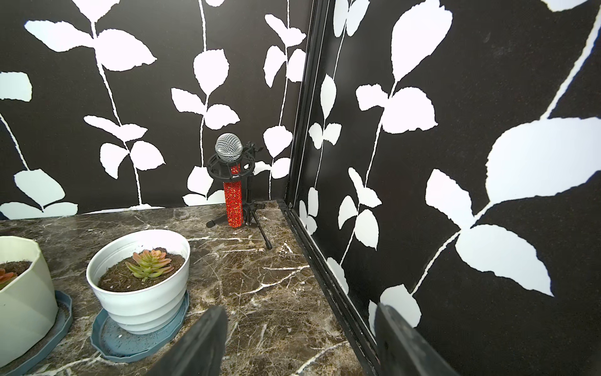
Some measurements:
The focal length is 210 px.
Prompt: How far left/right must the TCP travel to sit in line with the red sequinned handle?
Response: Left: 0.149 m

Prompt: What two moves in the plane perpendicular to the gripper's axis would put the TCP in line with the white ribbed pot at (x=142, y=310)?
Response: Left: 0.222 m; down: 0.184 m

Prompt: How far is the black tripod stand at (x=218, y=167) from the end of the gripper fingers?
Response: 0.380 m

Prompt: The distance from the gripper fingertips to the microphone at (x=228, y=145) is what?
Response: 0.361 m

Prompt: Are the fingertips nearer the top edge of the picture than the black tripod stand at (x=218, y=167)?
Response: No

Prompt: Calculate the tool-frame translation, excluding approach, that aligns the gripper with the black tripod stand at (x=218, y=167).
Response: Left: 0.164 m; down: 0.059 m

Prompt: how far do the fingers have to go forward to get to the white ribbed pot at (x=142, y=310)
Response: 0.134 m

